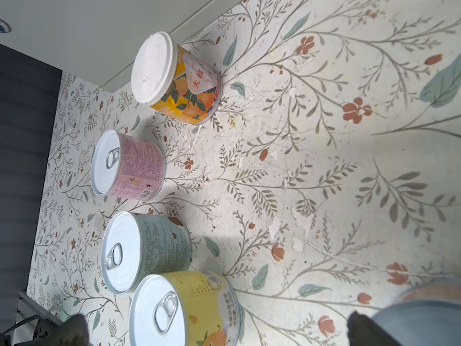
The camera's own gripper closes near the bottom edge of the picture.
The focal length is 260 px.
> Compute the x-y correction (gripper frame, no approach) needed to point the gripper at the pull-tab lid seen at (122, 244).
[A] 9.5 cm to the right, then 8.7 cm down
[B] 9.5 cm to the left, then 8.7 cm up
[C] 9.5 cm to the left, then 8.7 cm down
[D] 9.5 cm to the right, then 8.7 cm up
C
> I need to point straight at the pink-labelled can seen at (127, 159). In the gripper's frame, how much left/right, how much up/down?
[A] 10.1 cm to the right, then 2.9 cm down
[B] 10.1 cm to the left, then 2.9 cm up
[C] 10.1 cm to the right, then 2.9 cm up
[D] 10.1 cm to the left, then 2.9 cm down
D
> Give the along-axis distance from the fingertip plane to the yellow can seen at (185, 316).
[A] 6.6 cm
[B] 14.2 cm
A
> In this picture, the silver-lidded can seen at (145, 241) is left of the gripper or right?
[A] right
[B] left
B
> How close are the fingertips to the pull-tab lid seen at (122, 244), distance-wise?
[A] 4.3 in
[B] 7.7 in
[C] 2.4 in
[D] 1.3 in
B
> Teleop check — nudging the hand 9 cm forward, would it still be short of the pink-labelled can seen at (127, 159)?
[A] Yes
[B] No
A
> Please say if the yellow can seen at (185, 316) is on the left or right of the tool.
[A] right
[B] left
B
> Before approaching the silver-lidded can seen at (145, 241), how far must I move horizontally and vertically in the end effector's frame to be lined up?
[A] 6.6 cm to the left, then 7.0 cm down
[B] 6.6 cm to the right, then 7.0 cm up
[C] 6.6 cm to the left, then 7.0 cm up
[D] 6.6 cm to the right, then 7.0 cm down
A
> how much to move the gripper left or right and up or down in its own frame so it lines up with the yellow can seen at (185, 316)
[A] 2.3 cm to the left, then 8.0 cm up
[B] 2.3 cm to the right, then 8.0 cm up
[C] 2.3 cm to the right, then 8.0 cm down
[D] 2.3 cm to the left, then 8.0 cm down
D
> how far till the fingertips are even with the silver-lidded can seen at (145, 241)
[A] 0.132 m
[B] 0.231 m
A
